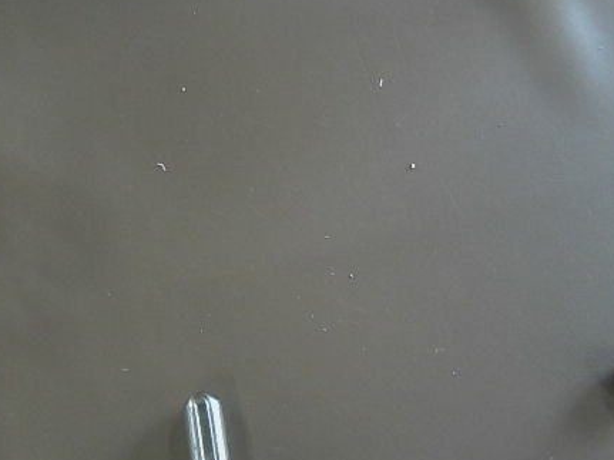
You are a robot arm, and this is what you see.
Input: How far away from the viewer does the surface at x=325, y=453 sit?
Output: Roughly 0.401 m.
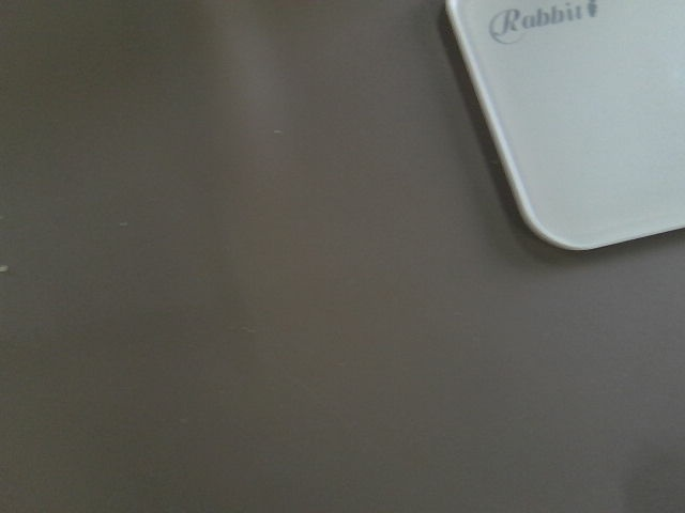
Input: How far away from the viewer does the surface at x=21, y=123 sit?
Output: Roughly 0.333 m.
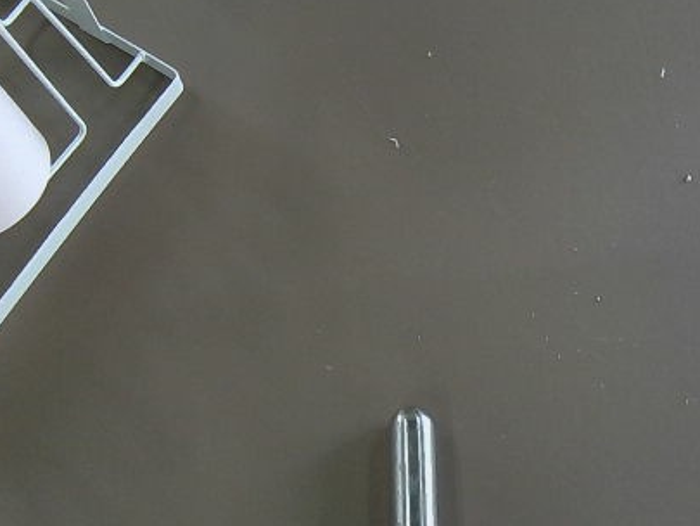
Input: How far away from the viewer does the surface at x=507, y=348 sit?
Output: Roughly 0.439 m.
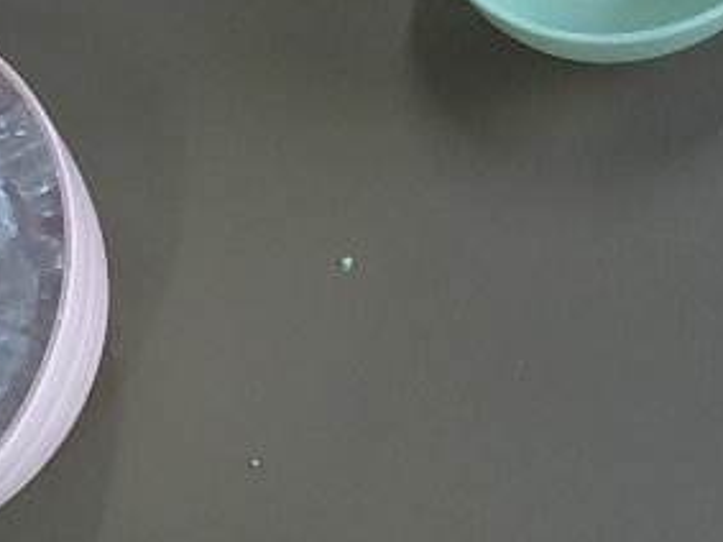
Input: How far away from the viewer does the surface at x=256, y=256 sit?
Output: Roughly 0.455 m.
